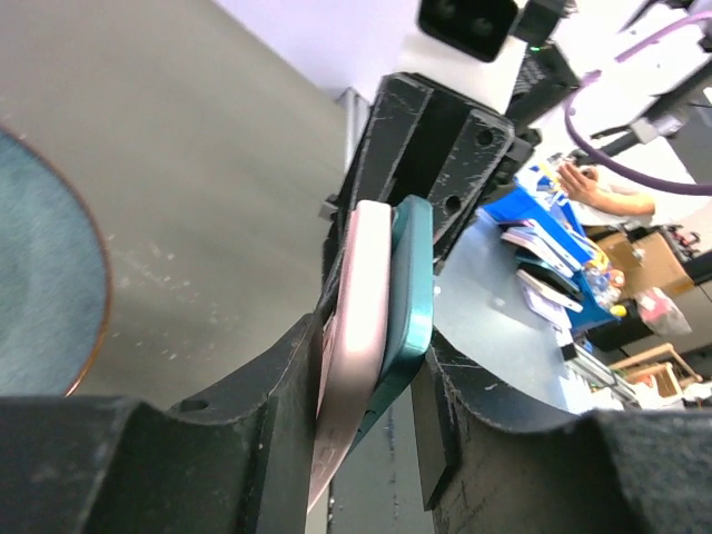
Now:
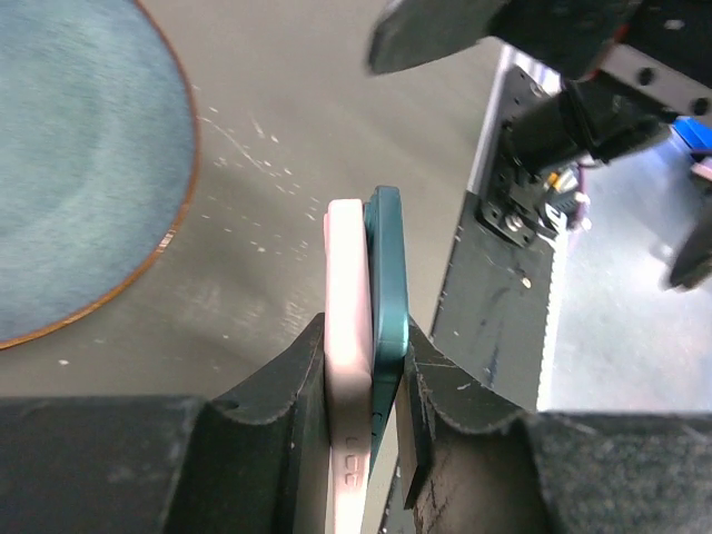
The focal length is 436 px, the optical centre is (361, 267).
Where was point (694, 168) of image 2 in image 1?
[503, 236]
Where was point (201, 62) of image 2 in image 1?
[94, 197]
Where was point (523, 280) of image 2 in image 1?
hidden
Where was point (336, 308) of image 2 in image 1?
moved
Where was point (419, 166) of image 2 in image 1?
[297, 262]
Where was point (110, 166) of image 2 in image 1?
[20, 300]
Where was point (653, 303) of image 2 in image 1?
[500, 345]
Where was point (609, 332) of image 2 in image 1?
hidden
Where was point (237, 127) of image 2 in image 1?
[134, 250]
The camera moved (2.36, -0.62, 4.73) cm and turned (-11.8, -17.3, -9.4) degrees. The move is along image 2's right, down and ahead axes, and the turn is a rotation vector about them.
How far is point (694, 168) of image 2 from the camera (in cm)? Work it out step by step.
Same point in image 1: (503, 236)
Lens distortion: small
Corrected for the turn = (503, 236) rotated by (11.8, 17.3, 9.4) degrees = (691, 171)
Shift in x = 691 − 694 = -3 px, too small to triangulate
Depth by eye ≈ 62.5 cm
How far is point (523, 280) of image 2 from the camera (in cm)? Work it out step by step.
Same point in image 1: hidden, so can't triangulate
Depth by eye ≈ 37.7 cm
